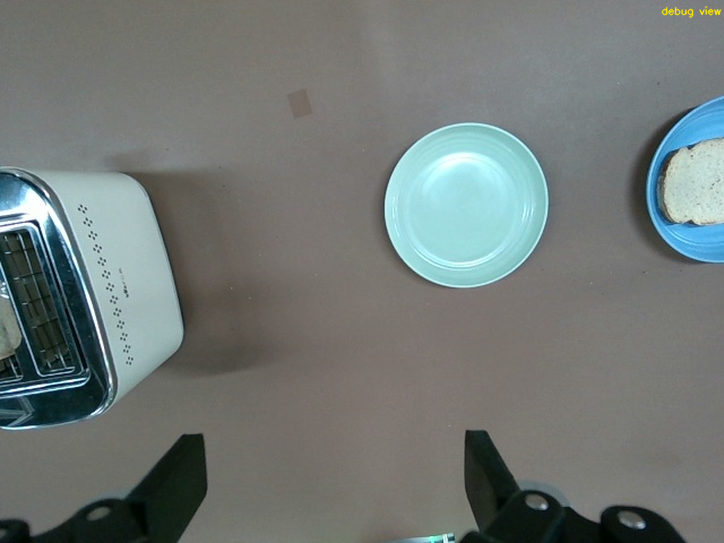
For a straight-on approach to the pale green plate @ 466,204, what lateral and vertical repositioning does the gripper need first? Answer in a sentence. It needs 13.6 cm to the right and 11.8 cm up.
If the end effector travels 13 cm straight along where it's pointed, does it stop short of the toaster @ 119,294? Yep
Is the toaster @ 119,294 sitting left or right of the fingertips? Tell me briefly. Left, that's it.
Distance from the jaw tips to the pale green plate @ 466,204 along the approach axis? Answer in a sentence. It's 39.5 cm.
